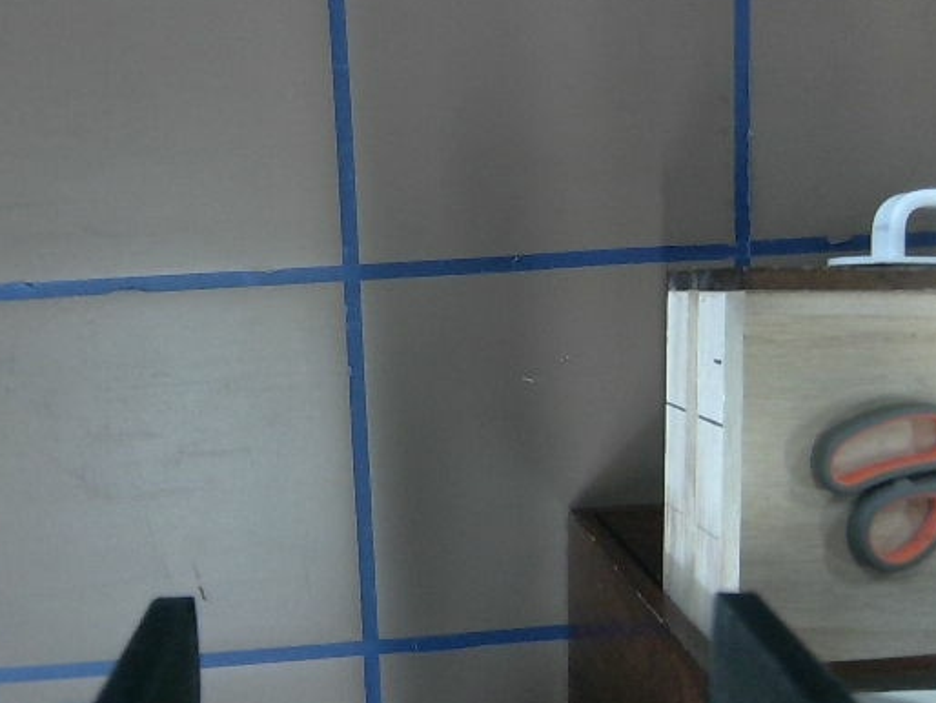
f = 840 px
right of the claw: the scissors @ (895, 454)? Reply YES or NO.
YES
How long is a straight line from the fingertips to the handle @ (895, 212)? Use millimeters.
312
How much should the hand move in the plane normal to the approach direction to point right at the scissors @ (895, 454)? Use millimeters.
232 right, 36 down
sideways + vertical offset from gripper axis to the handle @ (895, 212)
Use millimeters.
211 right, 78 up
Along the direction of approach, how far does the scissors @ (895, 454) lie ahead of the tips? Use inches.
9
